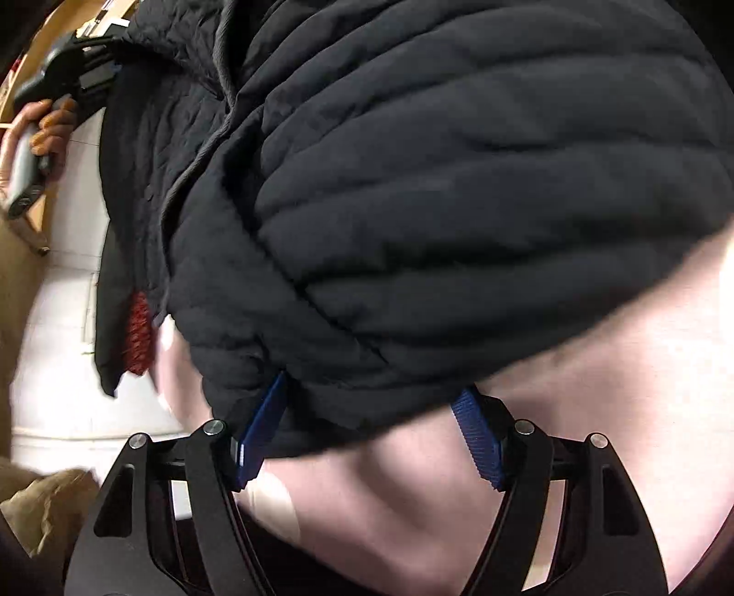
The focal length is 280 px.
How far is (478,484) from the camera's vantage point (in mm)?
97

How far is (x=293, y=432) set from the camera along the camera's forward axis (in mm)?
122

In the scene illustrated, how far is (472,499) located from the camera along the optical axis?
0.316 ft

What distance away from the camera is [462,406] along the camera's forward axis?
0.311 feet

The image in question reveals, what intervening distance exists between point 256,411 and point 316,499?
0.375 ft

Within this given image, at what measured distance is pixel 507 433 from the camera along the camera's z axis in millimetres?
67

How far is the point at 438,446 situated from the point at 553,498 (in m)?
0.061

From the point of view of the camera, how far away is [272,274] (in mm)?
92

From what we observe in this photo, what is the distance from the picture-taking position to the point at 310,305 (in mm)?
91

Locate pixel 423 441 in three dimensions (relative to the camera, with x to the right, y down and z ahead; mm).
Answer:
(26, 65, 115)

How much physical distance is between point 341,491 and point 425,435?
6.9 cm

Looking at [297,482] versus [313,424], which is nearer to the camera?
[313,424]

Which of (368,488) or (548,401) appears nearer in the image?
(548,401)

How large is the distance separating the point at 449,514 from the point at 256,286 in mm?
132

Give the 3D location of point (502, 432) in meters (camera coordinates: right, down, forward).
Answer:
(0.039, 0.038, 0.068)

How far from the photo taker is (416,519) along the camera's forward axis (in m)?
0.108

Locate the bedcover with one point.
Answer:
(658, 405)

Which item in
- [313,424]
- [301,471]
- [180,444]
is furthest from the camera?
[301,471]
